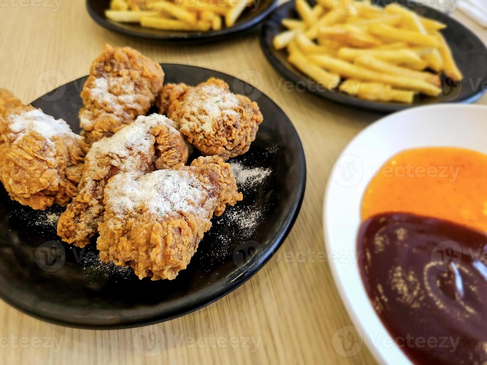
Operator: Say whether the french fry at [372, 75] sits closer to the lens than the fried chicken piece at [163, 215] does.
Robot: no
Operator: distance the fried chicken piece at [163, 215] and the french fry at [372, 75]
A rough figure will do.
Robot: The distance is about 8 in.
Operator: Work out whether the spot at [272, 223] or the spot at [230, 24] is the more distant one.
Robot: the spot at [230, 24]
Operator: I'd like the distance from the camera to the spot at [453, 296]. A rough figure will do.
Robot: 8 in.
Operator: Measure how far the spot at [128, 153] and the spot at [272, 223] are from each other. A rough figure will do.
Robot: 3 in
Operator: How far is the spot at [128, 153] from me, looking through this camera? A rough figure will do.
Robot: The spot at [128, 153] sits about 9 in away.
Operator: Find the real distance, not the image one, between the spot at [230, 24] and the spot at [453, 296]. A rough figure will do.
Robot: It comes to 11 in.
